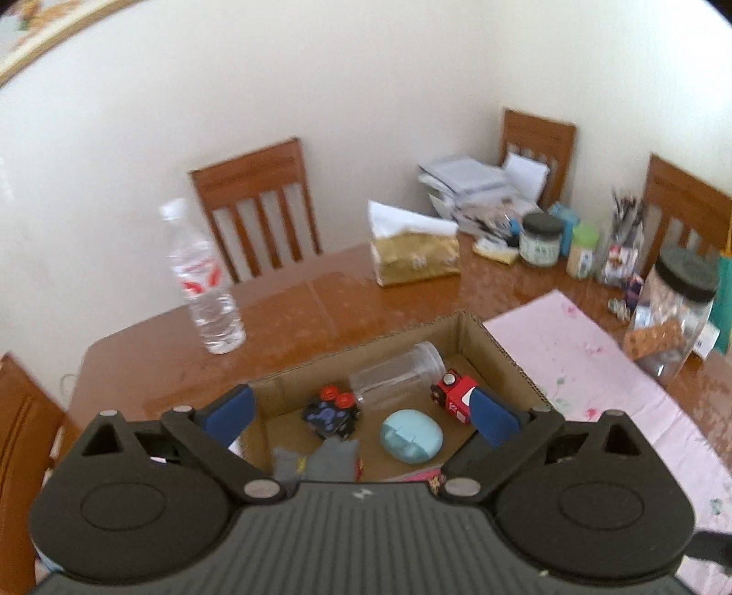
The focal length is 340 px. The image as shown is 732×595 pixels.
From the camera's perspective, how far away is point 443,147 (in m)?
1.299

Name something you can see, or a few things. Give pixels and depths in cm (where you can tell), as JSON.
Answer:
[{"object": "clear plastic jar", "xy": [396, 380]}, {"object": "pale blue egg-shaped plastic case", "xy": [412, 436], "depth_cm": 28.6}, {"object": "open brown cardboard box", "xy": [497, 348], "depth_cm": 30.6}, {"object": "small red toy vehicle", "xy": [453, 397], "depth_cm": 28.4}]

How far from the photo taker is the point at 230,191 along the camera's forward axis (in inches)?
40.41

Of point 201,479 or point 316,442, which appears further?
point 316,442

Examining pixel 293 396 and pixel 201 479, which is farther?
pixel 293 396

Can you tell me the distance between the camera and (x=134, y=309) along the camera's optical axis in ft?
3.703

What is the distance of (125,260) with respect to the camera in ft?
3.356

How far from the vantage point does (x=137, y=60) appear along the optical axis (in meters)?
0.686

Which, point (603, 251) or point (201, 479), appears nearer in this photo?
point (201, 479)

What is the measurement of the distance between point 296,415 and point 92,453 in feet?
0.969

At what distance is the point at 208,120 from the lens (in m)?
0.912

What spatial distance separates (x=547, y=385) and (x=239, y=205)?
42.04 inches

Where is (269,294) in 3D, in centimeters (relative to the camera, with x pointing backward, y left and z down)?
(-56.1, 15.8, -2.3)

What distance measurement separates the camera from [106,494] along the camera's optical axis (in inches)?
1.81

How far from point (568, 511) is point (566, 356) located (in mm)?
385

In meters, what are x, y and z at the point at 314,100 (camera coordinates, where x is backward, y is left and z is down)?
(-1.016, 0.167, -0.720)

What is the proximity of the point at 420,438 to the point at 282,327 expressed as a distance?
27.8cm

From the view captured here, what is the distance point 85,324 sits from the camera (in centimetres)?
105.3
